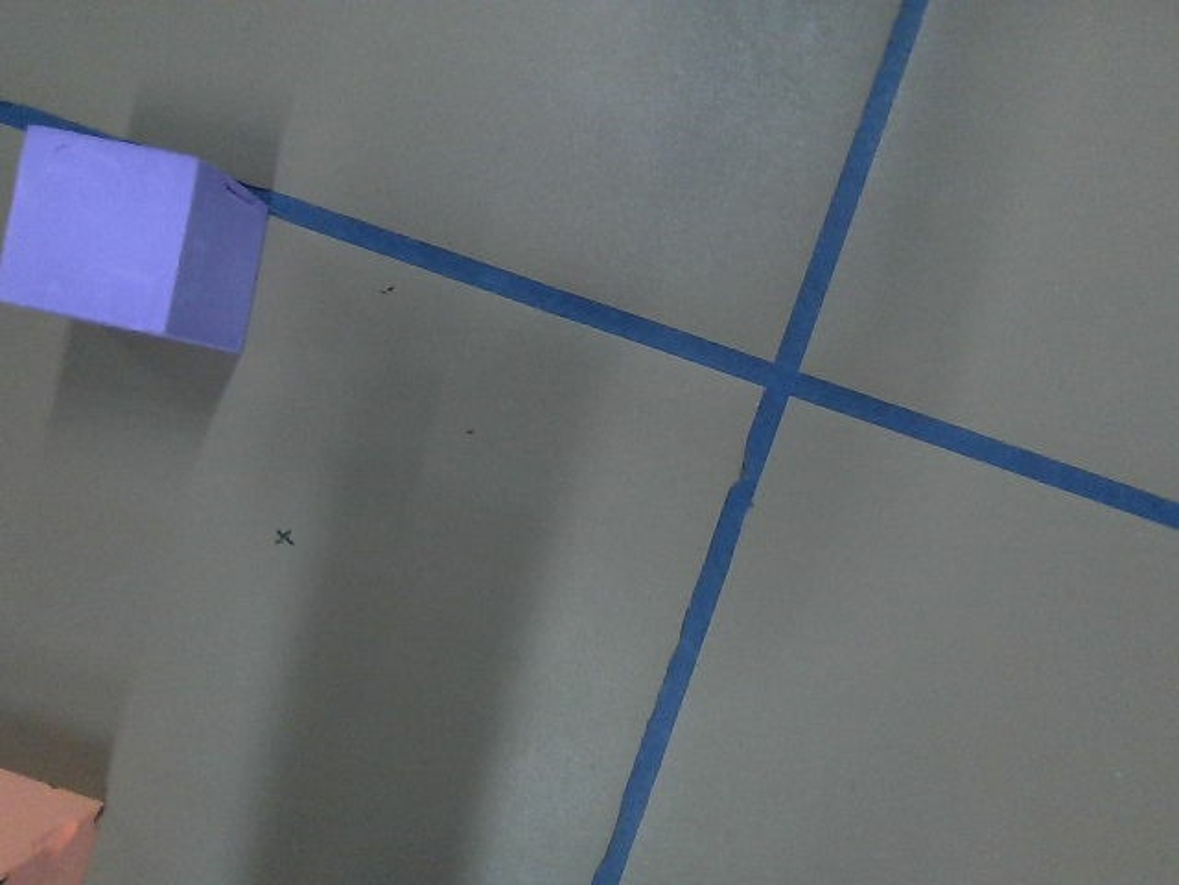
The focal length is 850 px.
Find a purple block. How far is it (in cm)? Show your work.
Position in the image: (133, 238)
Edges: (116, 325), (153, 148)
Size in the image = sqrt((153 - 116)^2 + (325 - 148)^2) = 181 px
Physical size ≈ 5.9 cm
Depth = focal length * physical size / size in the image = 850 * 5.9 / 181 = 27.7 cm
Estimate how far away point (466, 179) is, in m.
0.336
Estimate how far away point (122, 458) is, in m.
0.337
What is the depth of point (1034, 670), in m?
0.333
